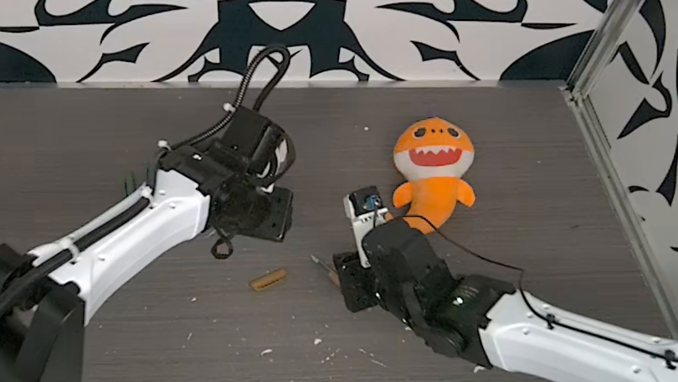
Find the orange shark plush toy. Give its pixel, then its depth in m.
(432, 155), 1.030 m
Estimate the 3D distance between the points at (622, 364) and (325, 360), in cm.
45.7
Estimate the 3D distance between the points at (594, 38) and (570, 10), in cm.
8.4
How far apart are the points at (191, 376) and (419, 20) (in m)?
0.76
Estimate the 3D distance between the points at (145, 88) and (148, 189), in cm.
73.4
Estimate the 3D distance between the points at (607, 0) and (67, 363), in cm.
112.4
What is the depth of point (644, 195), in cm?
110.1
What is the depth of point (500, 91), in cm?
130.1
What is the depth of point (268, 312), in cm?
94.3
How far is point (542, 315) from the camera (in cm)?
56.9
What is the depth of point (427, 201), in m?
1.03
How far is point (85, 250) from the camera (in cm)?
51.7
